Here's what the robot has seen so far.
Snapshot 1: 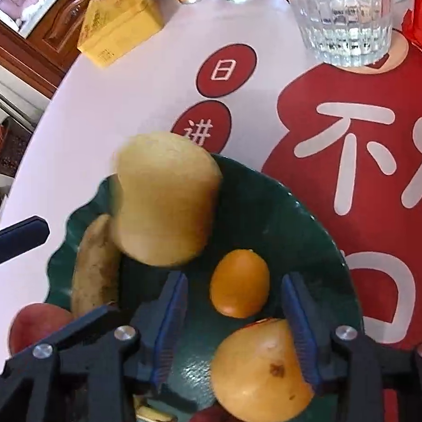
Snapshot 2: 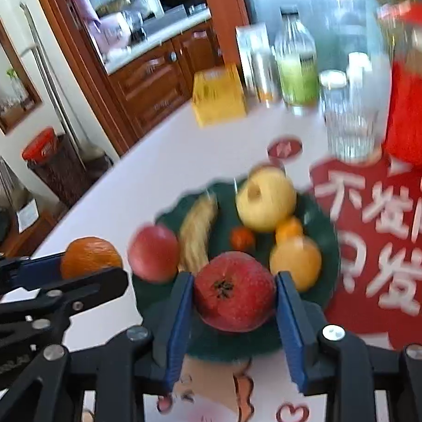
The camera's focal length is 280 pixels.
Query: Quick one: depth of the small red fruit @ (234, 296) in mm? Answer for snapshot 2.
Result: 103 millimeters
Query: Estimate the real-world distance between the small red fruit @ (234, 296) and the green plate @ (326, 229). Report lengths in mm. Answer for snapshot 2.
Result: 230 millimeters
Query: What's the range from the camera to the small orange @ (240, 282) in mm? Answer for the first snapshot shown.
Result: 137 millimeters
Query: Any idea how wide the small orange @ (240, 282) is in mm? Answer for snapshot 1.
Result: 31 millimeters
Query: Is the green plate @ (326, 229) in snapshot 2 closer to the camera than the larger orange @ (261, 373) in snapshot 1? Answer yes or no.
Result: No
